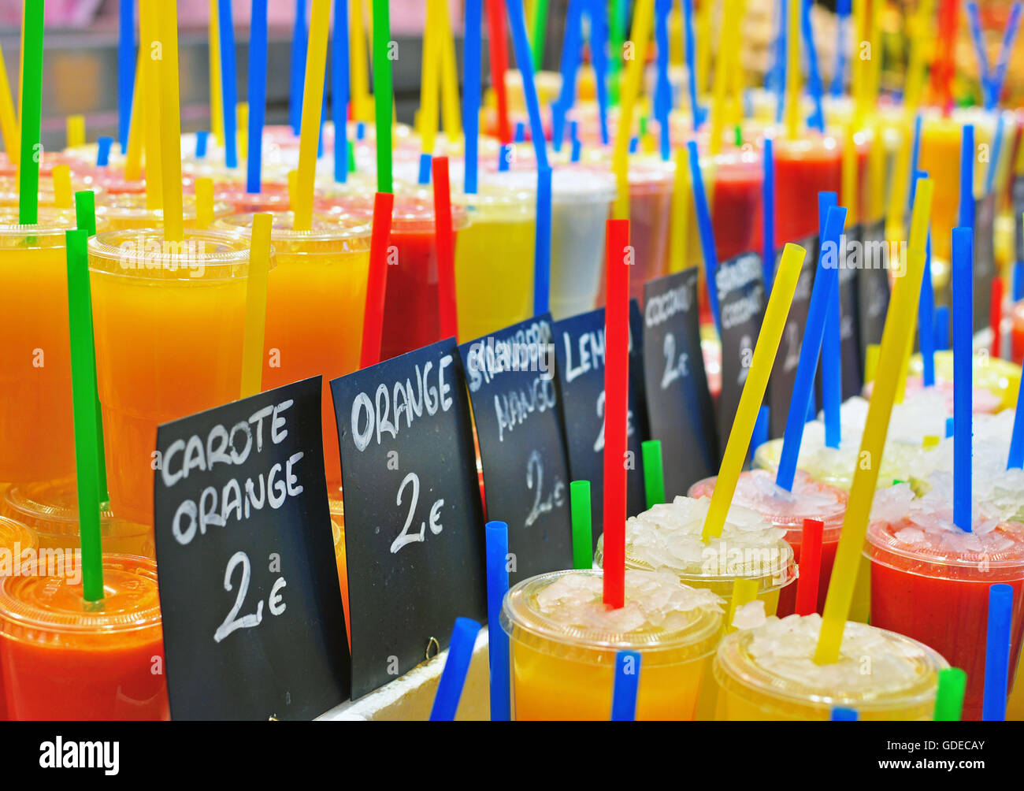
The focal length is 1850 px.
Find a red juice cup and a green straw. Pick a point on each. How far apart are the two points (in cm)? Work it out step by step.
Red juice cup: at (792, 518), depth ~ 98.2 cm
Green straw: at (85, 415), depth ~ 81.3 cm
Gap in the image plane ~ 34.1 cm
Depth gap = 98.2 - 81.3 = 16.9 cm
Total distance = sqrt(gap in the image plane**2 + depth gap**2) = sqrt(34.1**2 + 16.9**2) = 38.1 cm
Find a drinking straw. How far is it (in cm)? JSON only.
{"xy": [871, 440], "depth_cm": 78.9}
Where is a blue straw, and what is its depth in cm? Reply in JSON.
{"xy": [962, 371], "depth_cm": 94.1}
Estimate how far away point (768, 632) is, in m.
0.816
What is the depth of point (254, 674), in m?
0.854
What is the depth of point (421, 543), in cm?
95.3
